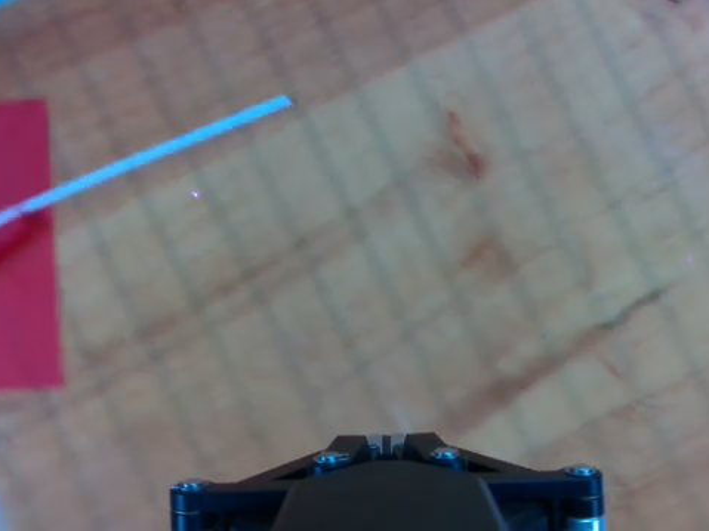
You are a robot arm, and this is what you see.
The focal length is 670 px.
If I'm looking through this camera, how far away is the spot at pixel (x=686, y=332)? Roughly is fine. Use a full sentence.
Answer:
From the lens, the spot at pixel (x=686, y=332) is about 0.44 metres away.
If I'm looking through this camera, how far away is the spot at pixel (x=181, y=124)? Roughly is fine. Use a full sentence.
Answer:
From the lens, the spot at pixel (x=181, y=124) is about 0.46 metres away.
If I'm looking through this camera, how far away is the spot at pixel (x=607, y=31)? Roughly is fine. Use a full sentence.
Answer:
From the lens, the spot at pixel (x=607, y=31) is about 0.44 metres away.
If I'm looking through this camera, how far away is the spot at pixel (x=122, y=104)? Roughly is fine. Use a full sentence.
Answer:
From the lens, the spot at pixel (x=122, y=104) is about 0.47 metres away.
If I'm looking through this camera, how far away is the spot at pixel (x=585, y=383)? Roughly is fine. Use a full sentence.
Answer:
From the lens, the spot at pixel (x=585, y=383) is about 0.44 metres away.
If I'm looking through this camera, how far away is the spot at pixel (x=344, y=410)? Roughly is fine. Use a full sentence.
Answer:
From the lens, the spot at pixel (x=344, y=410) is about 0.45 metres away.
